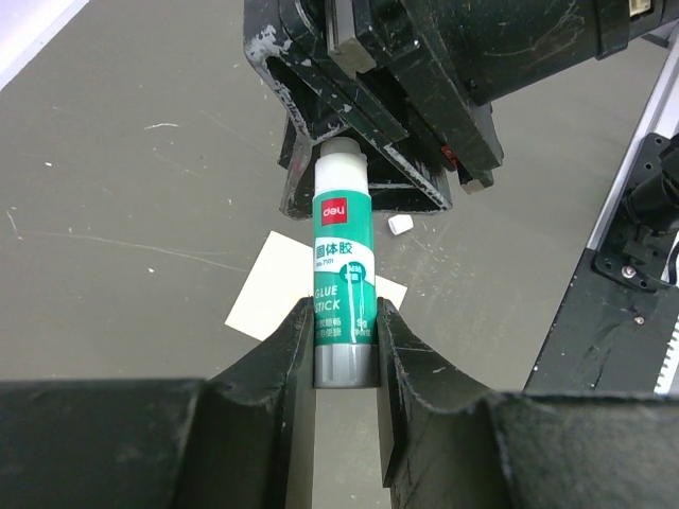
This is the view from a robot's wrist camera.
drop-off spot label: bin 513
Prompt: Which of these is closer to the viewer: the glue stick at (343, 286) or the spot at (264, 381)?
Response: the spot at (264, 381)

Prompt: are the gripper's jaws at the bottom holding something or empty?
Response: holding something

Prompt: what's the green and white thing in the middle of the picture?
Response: a glue stick

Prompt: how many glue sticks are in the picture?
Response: just one

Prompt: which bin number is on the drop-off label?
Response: bin 513

